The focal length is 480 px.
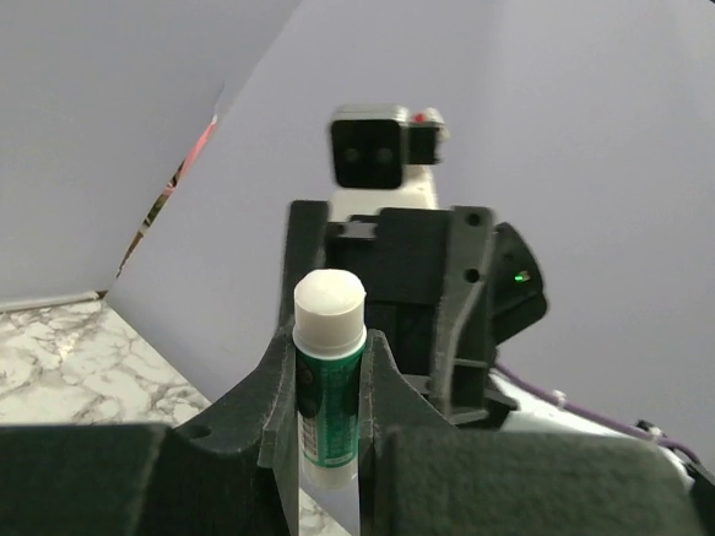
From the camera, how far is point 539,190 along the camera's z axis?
0.718m

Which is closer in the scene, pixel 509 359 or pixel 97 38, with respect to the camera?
pixel 97 38

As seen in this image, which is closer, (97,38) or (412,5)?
(97,38)

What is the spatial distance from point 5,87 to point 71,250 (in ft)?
1.036

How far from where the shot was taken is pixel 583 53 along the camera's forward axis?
27.16 inches

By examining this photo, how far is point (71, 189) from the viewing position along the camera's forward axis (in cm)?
69.3

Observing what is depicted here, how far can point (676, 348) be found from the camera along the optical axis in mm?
681

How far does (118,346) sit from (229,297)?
0.658ft

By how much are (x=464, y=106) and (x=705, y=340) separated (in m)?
0.486

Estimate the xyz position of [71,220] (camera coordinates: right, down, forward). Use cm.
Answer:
(-43.8, -7.3, 73.3)

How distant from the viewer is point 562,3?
27.30 inches

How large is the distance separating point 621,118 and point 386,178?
572 millimetres

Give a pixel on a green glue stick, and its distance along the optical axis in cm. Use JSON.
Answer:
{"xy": [329, 385], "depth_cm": 12.5}

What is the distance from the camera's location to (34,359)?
0.659 meters

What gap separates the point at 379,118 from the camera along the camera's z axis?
0.826ft

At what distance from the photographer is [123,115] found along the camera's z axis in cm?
68.3

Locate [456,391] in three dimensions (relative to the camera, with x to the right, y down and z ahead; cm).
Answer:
(4.4, 5.5, 21.3)

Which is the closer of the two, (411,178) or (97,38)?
(411,178)
